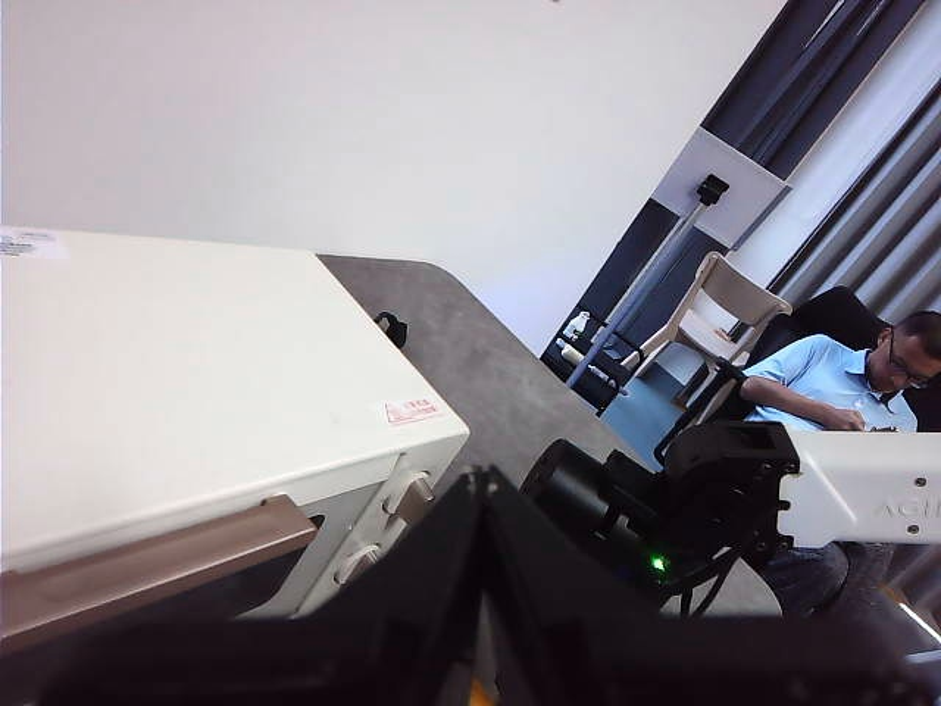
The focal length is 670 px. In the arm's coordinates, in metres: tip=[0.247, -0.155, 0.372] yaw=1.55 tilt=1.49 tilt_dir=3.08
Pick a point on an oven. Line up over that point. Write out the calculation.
Oven: at (178, 383)
Spot straight below the gripper: below the picture
Offset right in the picture ≈ -0.096 m
Offset up in the picture ≈ 0.190 m
Picture right, in the arm's axes = (cos(yaw), sin(yaw)) = (cos(1.55), sin(1.55)) = (0.021, 1.000)
Picture up, in the arm's axes = (-sin(yaw), cos(yaw)) = (-1.000, 0.021)
Move = offset right × picture right + offset up × picture up = -0.096 × (0.021, 1.000) + 0.190 × (-1.000, 0.021) = (-0.192, -0.092) m
Goal = tip + move = (0.247, -0.155) + (-0.192, -0.092) = (0.055, -0.247) m
Distance to move = √((-0.192)² + (-0.092)²) = 0.213 m
Lined up to begin with (within 0.02 m)? 0.213 ≥ 0.02, so no
